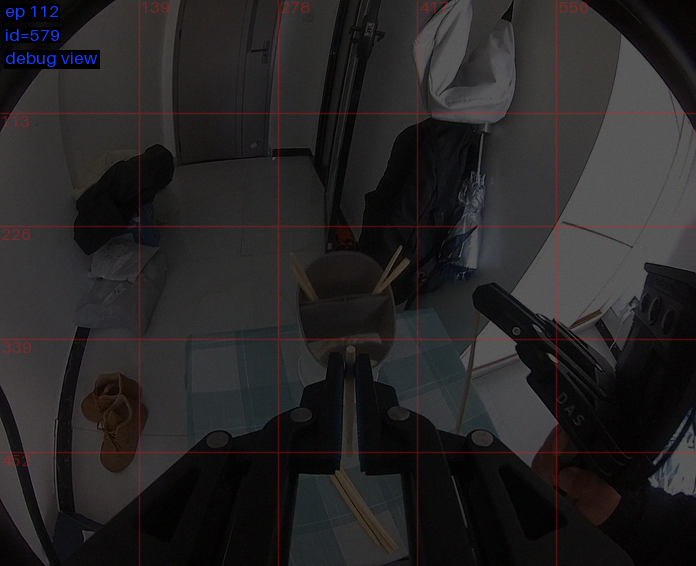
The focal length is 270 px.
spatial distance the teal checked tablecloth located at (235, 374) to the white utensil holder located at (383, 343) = 22.3 centimeters
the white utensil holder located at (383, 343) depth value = 30.8 centimeters
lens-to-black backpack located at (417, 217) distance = 49.1 centimeters
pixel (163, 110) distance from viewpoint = 139.1 centimeters
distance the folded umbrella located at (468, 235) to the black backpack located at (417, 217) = 10.6 centimeters
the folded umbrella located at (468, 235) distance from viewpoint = 47.2 centimeters
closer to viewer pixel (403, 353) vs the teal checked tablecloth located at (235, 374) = The teal checked tablecloth located at (235, 374)
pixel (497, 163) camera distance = 42.0 centimeters
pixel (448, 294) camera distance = 64.3 centimeters
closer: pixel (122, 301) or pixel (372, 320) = Pixel (372, 320)
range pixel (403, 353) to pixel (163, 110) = 246.5 centimeters
